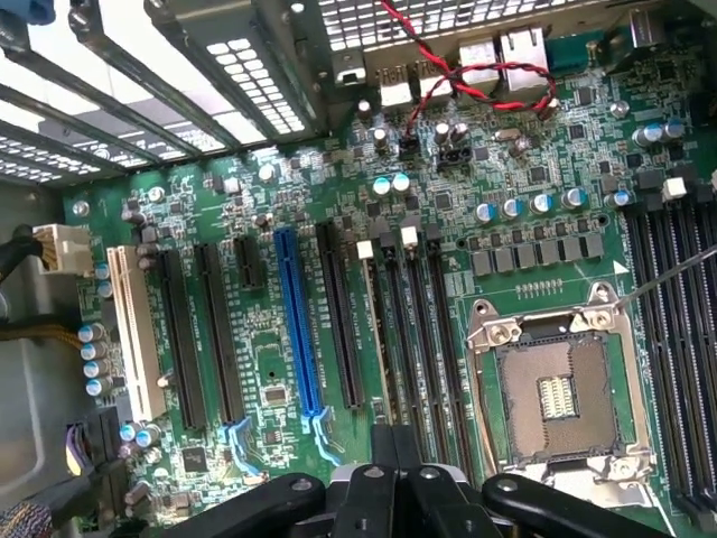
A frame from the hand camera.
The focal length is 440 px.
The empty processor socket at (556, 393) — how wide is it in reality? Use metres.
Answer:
0.049
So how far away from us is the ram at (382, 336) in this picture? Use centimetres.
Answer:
21.4
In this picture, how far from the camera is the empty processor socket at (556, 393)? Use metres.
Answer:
0.209
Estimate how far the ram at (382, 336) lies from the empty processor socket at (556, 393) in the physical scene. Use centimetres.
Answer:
8.7
